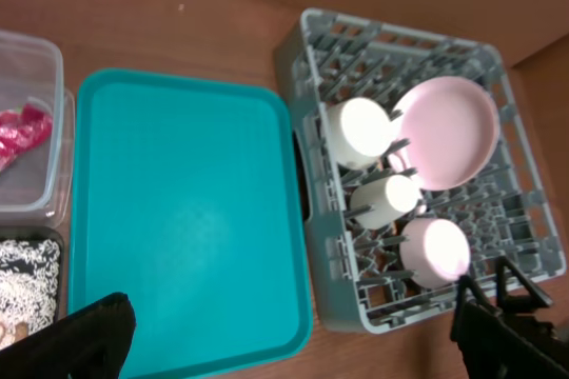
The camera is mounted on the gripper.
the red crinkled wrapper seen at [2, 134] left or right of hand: left
